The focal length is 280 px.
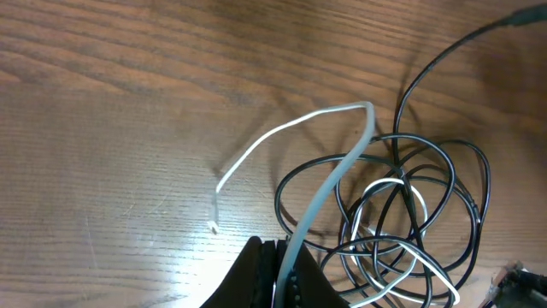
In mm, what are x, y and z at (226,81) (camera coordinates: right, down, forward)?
(-43, -64, 246)

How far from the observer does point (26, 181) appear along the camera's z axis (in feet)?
0.740

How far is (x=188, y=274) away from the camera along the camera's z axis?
264 millimetres

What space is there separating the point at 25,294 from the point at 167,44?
0.813ft

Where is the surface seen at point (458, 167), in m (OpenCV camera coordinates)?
(0.205, 0.014, 0.308)

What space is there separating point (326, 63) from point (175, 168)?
0.555 feet

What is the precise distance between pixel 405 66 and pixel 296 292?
276mm

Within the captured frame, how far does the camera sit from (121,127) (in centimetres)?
23.4

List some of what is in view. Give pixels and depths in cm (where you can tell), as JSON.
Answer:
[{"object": "thin white cable", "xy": [318, 112]}, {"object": "small white plug", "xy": [213, 227], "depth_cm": 26.2}]

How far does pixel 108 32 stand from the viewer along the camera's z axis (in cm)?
22.2

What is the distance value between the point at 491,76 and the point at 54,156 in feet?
1.426

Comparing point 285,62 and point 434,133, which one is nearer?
point 285,62

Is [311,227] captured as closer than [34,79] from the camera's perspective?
No

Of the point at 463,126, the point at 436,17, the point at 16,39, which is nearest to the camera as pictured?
the point at 16,39

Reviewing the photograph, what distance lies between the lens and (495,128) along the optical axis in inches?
12.24

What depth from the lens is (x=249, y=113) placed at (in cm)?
25.4

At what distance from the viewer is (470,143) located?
0.302 meters

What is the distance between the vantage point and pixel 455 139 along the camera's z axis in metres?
0.300
